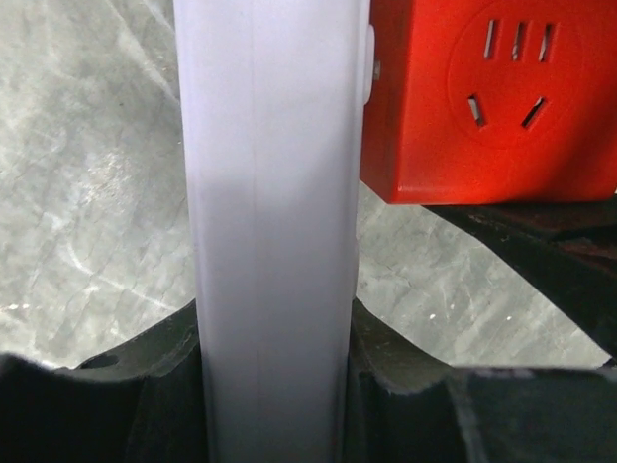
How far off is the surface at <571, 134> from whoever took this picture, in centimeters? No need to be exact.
10 cm

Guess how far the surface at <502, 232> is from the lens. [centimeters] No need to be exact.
10 cm

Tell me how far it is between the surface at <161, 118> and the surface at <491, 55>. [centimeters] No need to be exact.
11 cm

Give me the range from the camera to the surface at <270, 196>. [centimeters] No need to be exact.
7 cm

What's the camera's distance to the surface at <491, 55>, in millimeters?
90 mm

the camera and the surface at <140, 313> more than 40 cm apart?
no

